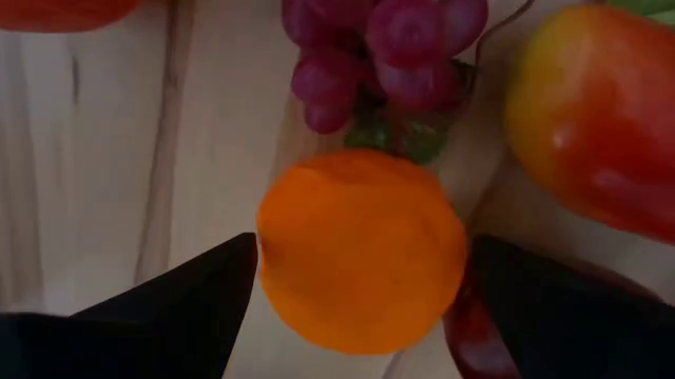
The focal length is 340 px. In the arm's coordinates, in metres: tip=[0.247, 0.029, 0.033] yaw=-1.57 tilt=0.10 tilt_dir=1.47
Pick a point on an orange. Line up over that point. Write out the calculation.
Orange: at (362, 230)
Spot straight below the gripper: (371, 252)
Offset right in the image ≈ -0.002 m
Offset up in the image ≈ 0.013 m
Image right, in the arm's axes = (cos(yaw), sin(yaw)) = (cos(-1.57), sin(-1.57)) = (0.001, -1.000)
Image up, in the arm's axes = (-sin(yaw), cos(yaw)) = (1.000, 0.001)
Move = offset right × image right + offset up × image up = -0.002 × (0.001, -1.000) + 0.013 × (1.000, 0.001) = (0.013, 0.002) m
Target = tip + move = (0.247, 0.029) + (0.013, 0.002) = (0.260, 0.031) m
Length of the move = √(0.013² + 0.002²) = 0.013 m
Lined up already (within 0.02 m)? 0.013 < 0.02, so yes
